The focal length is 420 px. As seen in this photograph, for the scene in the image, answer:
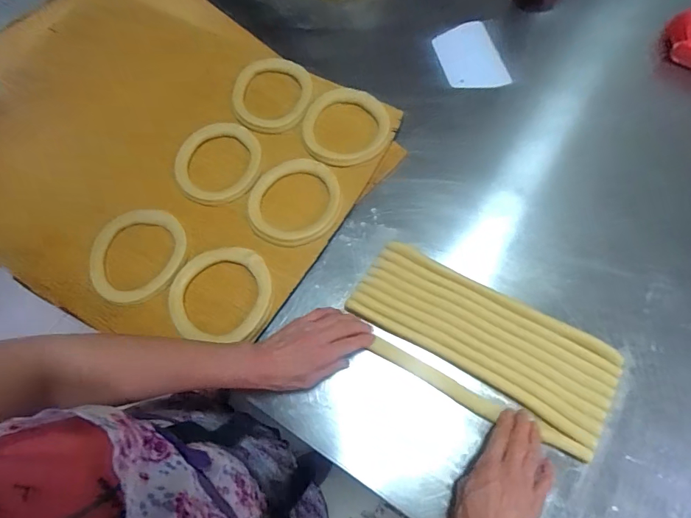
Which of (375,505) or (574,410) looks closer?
(574,410)

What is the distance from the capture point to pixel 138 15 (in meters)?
0.866

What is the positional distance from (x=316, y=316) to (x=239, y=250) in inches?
6.60

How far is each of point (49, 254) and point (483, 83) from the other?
0.772 meters

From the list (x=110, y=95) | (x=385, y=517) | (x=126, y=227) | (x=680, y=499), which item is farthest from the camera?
(x=385, y=517)

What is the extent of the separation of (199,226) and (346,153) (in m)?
0.260

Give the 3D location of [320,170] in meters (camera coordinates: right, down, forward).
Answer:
(-0.039, -0.139, 0.660)

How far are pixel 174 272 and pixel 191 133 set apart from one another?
259 mm

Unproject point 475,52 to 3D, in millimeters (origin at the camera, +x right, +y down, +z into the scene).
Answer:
(237, -377, 767)

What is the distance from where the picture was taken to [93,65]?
78.0 centimetres

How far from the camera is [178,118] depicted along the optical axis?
28.86 inches

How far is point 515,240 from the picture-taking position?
62.2cm

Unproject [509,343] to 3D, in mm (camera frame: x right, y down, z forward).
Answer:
(213, 111, 546)

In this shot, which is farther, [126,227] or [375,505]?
[375,505]

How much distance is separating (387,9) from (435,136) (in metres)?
0.299

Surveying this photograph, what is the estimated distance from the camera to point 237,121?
2.422ft

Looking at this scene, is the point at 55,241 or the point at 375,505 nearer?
the point at 55,241

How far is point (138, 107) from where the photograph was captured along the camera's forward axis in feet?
2.449

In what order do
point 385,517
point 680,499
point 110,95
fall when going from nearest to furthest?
1. point 680,499
2. point 110,95
3. point 385,517

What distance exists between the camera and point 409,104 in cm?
72.7

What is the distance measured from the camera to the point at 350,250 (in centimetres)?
63.5

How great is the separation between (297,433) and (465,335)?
0.828ft

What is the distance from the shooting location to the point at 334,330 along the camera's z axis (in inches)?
20.90
